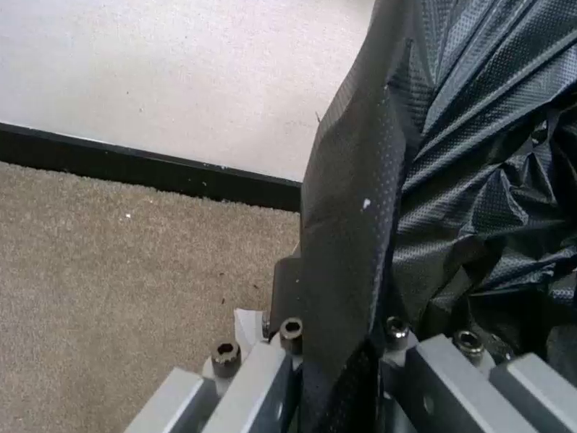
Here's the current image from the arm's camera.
(1) Can you estimate how far the spot at pixel column 250, row 236 is from the spot at pixel column 153, row 339? Answer in millimetres. Roughly is fine. Say it as you would aloud.
Solution: One hundred ninety-nine millimetres.
(2) What depth would a depth sensor at the camera report for the spot at pixel column 126, row 10? Answer in millimetres. Roughly is fine. Say it as you would aloud.
Solution: Four hundred twenty-one millimetres.
(3) How much distance separates the camera from the spot at pixel column 188, row 147? Answer in millimetres. Roughly is fine. Say it as you would aloud.
Solution: Five hundred fifty millimetres.
(4) Would the spot at pixel column 195, row 96 be more than 1000 millimetres from the camera in this shot?
Solution: No.
(5) The spot at pixel column 69, row 392 — depth? Answer in millimetres. Roughly is fine. Say it as you would aloud.
Solution: Four hundred twelve millimetres.
(6) quick q: the spot at pixel column 208, row 87 farther from cam than the spot at pixel column 250, row 236?
Solution: No.
(7) The spot at pixel column 208, row 87 is how far from the spot at pixel column 195, row 96? Answer in millimetres. Roughly is fine. Say it as you would aloud.
Solution: Twenty-three millimetres.
(8) Depth estimate for the spot at pixel column 153, row 339, please. Answer in millimetres. Roughly is fine. Say it as you would aloud.
Solution: Four hundred seventy-one millimetres.
